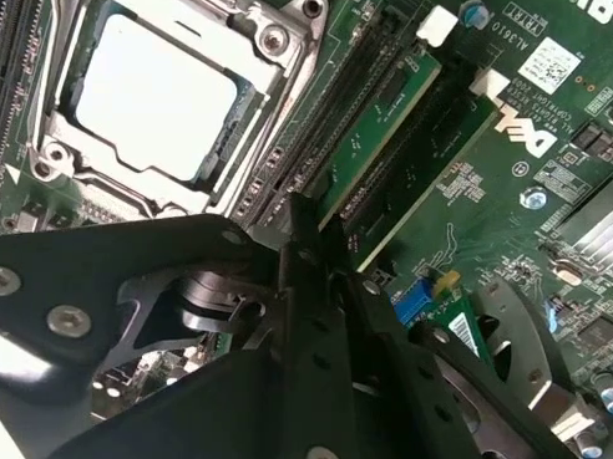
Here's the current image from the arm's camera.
The processor socket at 166,92 lies at a distance from the spot at pixel 424,361 of about 10.8 centimetres.
Relative to the camera, the processor socket at 166,92 sits at a depth of 15.0 centimetres.
From the viewpoint of this photo, the spot at pixel 424,361 is 10.0 centimetres away.
The z-distance from the camera to the spot at pixel 425,146 is 14.9 centimetres.
The spot at pixel 211,80 lies at a distance from the spot at pixel 551,365 of about 12.1 centimetres.
